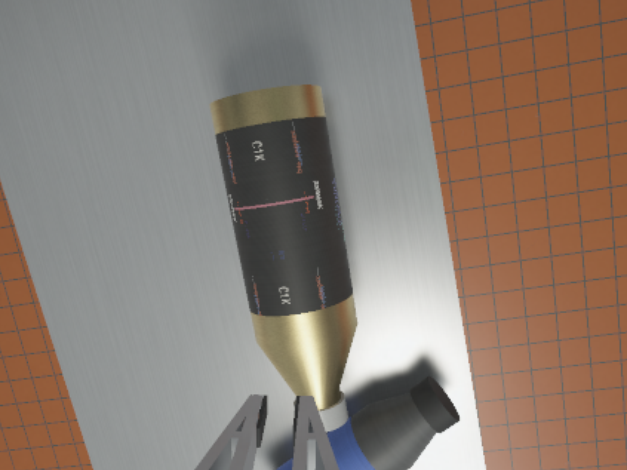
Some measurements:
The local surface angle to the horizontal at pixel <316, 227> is 40 degrees.
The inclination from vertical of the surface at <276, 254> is 84 degrees.
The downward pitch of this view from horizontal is 78 degrees.
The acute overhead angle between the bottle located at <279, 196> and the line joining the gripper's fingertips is 79 degrees.
